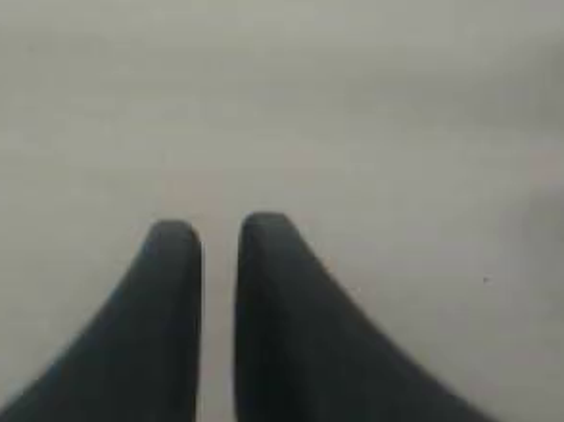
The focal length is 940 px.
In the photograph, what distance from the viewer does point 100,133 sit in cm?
44.5

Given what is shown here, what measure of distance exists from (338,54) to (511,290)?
7.18 inches

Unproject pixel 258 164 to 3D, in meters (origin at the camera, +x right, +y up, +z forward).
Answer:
(-0.011, 0.021, 0.435)

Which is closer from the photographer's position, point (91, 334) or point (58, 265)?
point (91, 334)

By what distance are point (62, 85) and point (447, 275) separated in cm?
21.6

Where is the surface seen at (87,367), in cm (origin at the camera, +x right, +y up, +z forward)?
(-1.6, -1.3, 8.1)

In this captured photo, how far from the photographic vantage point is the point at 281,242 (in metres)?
0.11

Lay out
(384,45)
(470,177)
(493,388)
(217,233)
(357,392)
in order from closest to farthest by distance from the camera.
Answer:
1. (357,392)
2. (493,388)
3. (217,233)
4. (470,177)
5. (384,45)

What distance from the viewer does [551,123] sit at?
18.83 inches

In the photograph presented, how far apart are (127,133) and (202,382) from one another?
0.15m

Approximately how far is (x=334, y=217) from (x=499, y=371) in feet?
0.31

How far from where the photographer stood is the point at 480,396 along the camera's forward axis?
34.5cm

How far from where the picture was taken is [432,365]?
0.35 meters

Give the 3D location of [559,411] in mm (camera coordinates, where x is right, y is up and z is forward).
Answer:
(93, -66, 343)

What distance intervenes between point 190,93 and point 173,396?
0.41 m

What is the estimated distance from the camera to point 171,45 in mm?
512

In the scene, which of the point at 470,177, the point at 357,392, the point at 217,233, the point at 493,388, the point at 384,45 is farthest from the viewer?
the point at 384,45

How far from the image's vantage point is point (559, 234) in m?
0.41

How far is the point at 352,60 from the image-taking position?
512 mm

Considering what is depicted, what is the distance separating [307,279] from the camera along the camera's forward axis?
0.10 meters

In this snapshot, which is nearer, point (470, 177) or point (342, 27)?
point (470, 177)

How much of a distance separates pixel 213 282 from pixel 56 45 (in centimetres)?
19.8

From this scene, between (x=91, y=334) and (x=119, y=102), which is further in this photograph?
(x=119, y=102)
